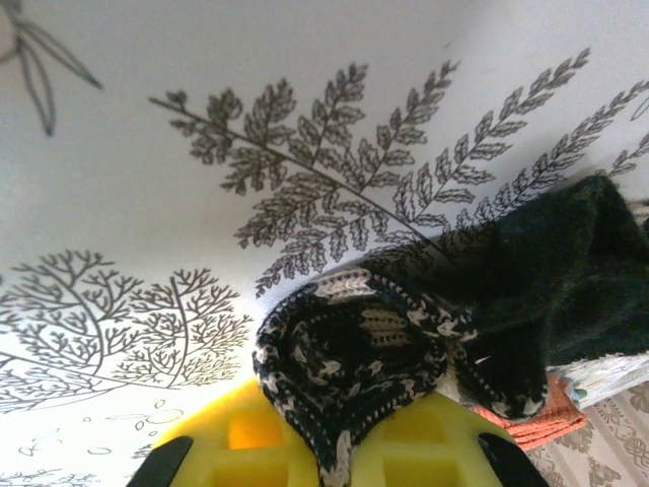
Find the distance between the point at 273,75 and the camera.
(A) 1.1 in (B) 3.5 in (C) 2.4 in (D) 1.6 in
(D)
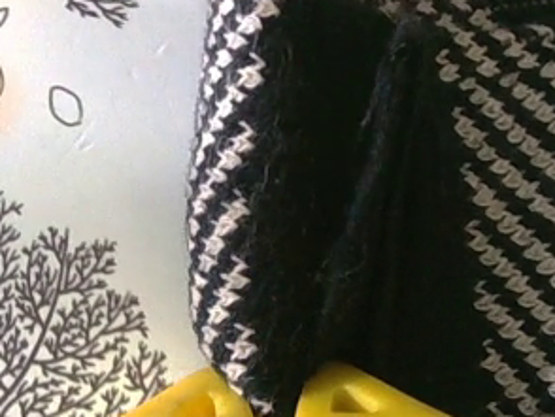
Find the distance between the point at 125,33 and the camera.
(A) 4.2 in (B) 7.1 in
(A)
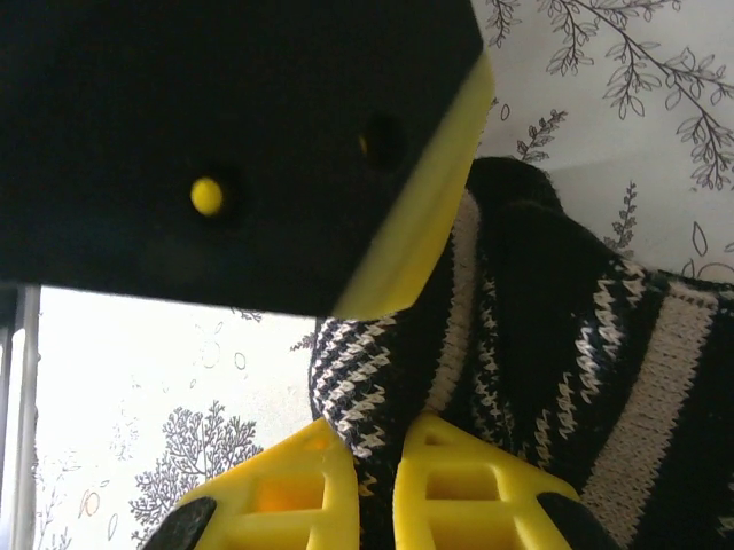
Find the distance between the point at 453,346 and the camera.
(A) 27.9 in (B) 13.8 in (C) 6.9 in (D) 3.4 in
(D)
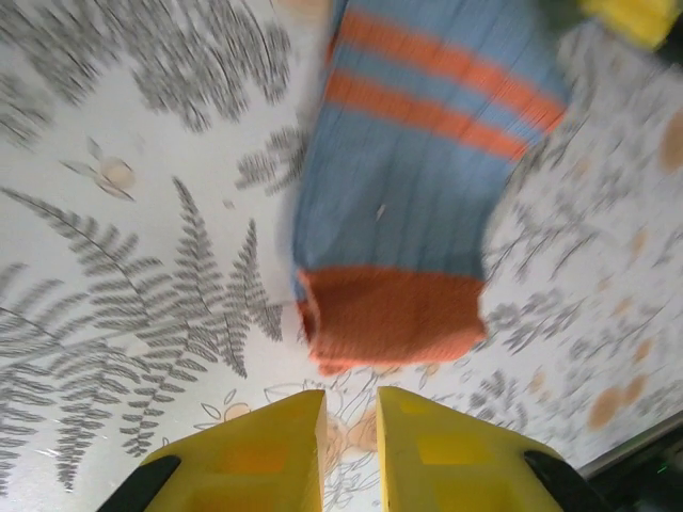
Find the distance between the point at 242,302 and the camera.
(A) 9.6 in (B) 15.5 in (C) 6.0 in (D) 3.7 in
(C)
